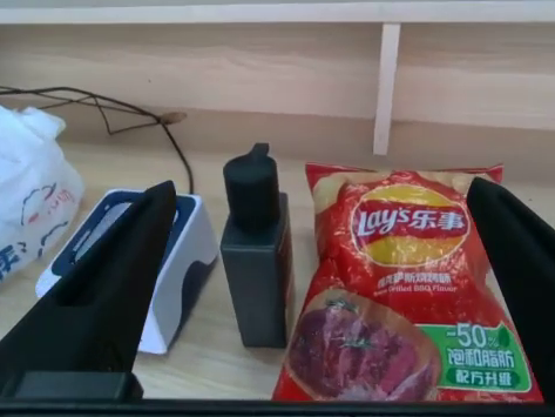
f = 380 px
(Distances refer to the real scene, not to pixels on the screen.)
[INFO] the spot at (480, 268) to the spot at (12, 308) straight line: 14.7 inches
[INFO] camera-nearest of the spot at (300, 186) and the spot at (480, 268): The spot at (480, 268)
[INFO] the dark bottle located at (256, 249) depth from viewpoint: 8.7 inches
